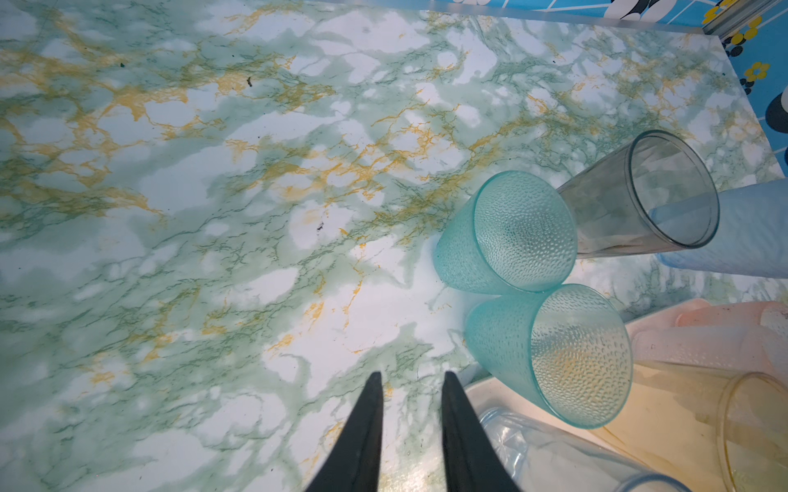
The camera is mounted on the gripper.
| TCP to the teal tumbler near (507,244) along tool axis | 9 centimetres |
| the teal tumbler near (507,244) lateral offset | Right: 6 centimetres |
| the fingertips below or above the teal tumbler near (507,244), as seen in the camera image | Below |
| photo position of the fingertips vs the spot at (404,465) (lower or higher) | Higher |
